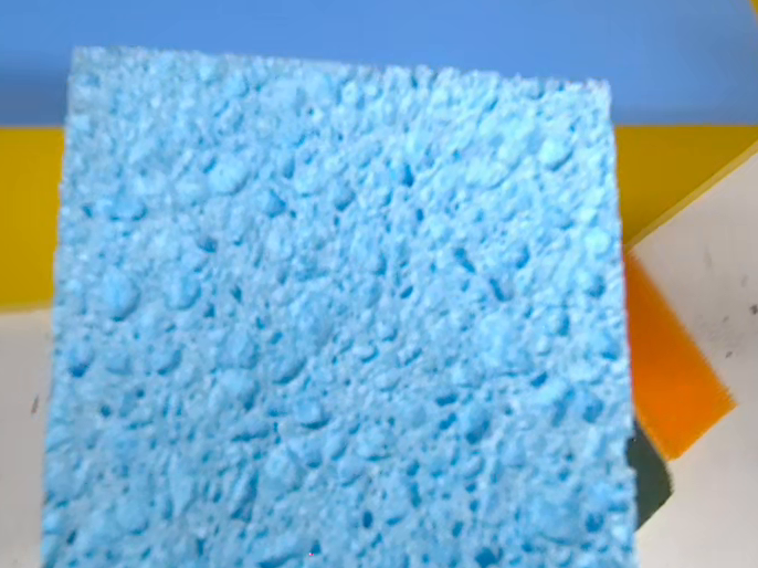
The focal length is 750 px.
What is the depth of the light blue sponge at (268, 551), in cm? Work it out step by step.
True span ≈ 6.9 cm
Edges: (41, 551), (634, 551)
Span in pixels = 634 − 41 = 593 px
Depth = focal length × true span / span in pixels = 750 × 6.9 / 593 = 8.7 cm
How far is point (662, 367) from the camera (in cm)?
45.1
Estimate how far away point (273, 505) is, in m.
0.087
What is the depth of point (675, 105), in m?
0.336
